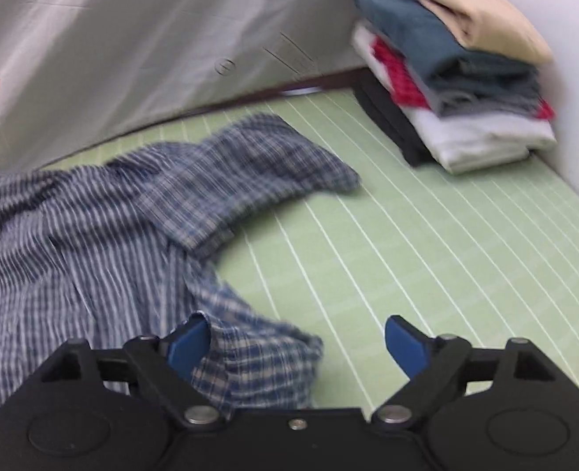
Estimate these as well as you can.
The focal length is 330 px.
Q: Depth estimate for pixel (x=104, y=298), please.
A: 262 mm
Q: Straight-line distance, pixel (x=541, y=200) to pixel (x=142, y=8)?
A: 639 mm
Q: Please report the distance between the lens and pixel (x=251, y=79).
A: 496 mm
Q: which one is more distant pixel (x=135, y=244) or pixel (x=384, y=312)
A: pixel (x=135, y=244)
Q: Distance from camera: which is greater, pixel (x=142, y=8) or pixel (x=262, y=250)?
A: pixel (x=142, y=8)
